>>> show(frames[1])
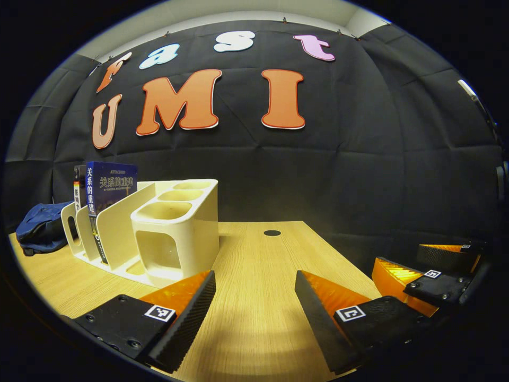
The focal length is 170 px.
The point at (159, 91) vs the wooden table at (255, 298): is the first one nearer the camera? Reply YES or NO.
NO
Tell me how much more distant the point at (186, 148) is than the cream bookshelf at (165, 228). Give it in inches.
About 15.7 in
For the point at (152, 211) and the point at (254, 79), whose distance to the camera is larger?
The point at (254, 79)
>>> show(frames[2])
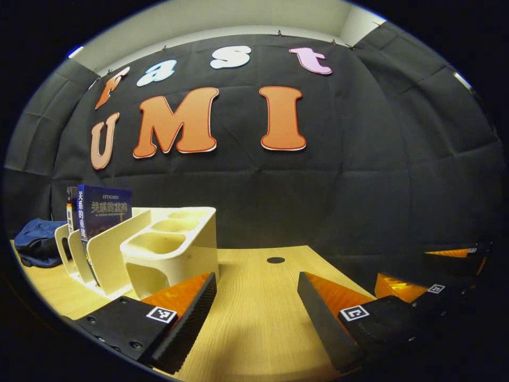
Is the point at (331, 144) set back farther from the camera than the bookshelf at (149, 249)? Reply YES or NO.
YES
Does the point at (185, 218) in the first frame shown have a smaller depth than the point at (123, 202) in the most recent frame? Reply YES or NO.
YES
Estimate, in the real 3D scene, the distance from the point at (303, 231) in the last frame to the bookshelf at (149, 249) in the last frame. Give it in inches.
About 20.9 in
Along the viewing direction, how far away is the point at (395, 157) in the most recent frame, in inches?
About 19.3 in
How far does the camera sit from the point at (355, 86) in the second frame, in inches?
About 19.4 in
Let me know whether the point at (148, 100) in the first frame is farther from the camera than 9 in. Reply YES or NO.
YES
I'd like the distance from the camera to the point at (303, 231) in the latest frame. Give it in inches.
About 24.2 in
